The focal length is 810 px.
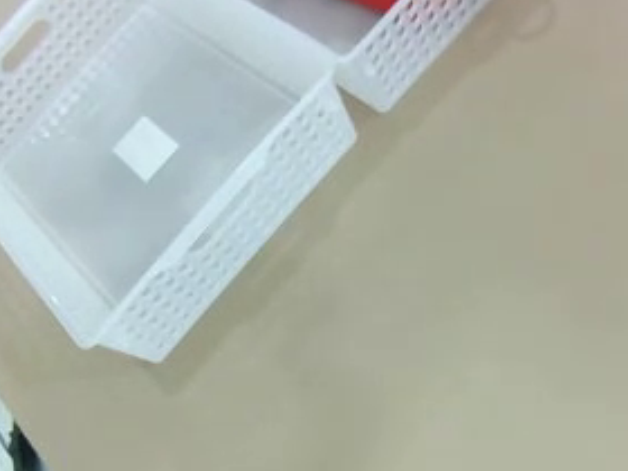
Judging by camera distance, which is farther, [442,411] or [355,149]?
[355,149]

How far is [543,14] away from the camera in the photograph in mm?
502

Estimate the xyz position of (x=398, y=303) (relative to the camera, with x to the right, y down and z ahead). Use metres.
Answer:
(0.047, 0.038, 0.457)

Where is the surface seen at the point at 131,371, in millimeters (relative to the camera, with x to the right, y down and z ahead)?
(-118, 86, 510)

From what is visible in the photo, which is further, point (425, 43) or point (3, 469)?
point (3, 469)

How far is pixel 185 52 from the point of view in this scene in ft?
2.01

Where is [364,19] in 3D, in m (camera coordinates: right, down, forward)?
(0.034, -0.151, 0.555)

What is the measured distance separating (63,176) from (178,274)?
202mm

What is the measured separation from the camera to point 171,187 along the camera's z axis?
1.834ft

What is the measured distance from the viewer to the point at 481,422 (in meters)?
0.41

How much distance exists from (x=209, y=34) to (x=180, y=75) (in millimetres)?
38

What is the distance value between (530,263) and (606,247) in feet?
0.14

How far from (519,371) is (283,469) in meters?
0.14

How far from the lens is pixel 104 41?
0.65 metres

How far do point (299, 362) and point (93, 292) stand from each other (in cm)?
15.9

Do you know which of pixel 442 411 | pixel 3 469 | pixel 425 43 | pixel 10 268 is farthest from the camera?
pixel 3 469

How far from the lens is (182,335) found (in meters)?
0.50

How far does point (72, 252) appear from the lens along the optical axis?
1.871 ft

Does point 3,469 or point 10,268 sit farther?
point 3,469

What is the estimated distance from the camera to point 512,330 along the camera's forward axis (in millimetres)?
424

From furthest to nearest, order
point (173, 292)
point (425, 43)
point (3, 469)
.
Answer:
point (3, 469) → point (425, 43) → point (173, 292)

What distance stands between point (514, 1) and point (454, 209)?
15.7 cm

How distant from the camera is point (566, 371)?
403mm
